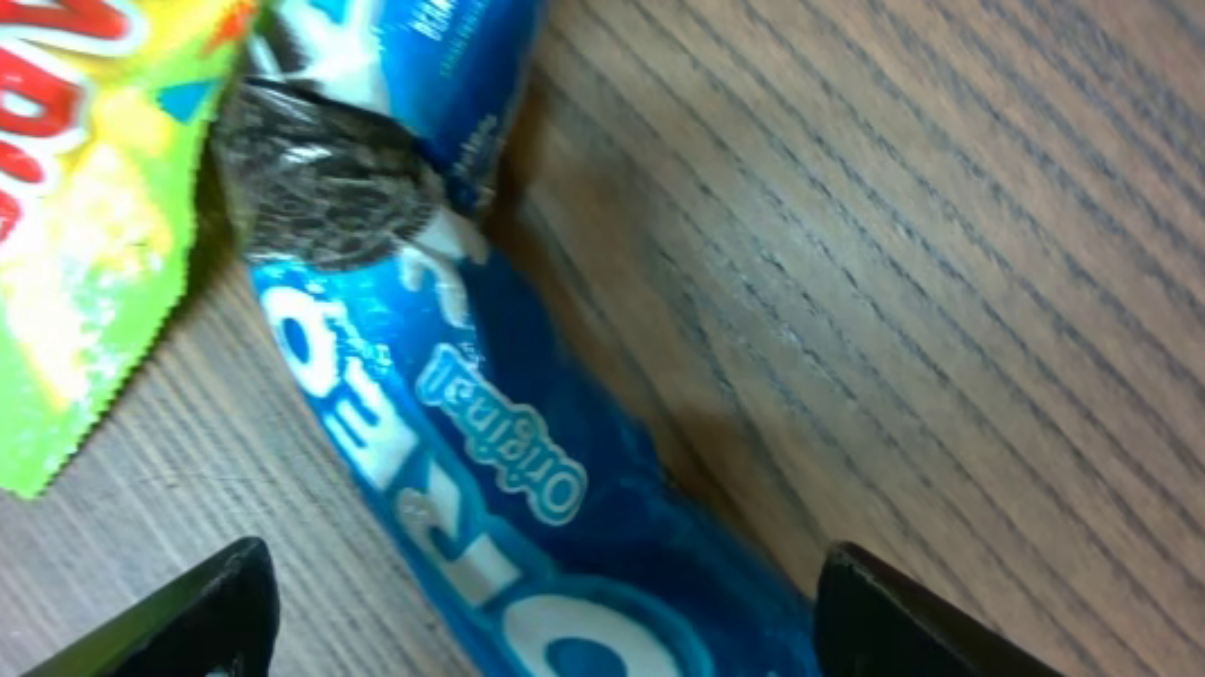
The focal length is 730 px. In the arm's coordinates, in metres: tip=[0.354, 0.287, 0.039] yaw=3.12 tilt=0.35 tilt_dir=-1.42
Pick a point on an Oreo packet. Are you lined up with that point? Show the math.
Oreo packet: at (621, 617)
Where the gripper would land: (544, 555)
Error right in the image ≈ 0.011 m
Error up in the image ≈ -0.010 m
Image right, in the arm's axes = (cos(yaw), sin(yaw)) = (cos(3.12), sin(3.12)) = (-1.000, 0.022)
Image up, in the arm's axes = (-sin(yaw), cos(yaw)) = (-0.022, -1.000)
Move = error right × image right + error up × image up = 0.011 × (-1.000, 0.022) + (-0.010) × (-0.022, -1.000) = (-0.011, 0.010) m
New position = tip + move = (0.354, 0.287) + (-0.011, 0.010) = (0.343, 0.297) m
Length of the move = √((-0.011)² + 0.010²) = 0.015 m
Lined up (within 0.02 m)? 0.015 < 0.02, so yes
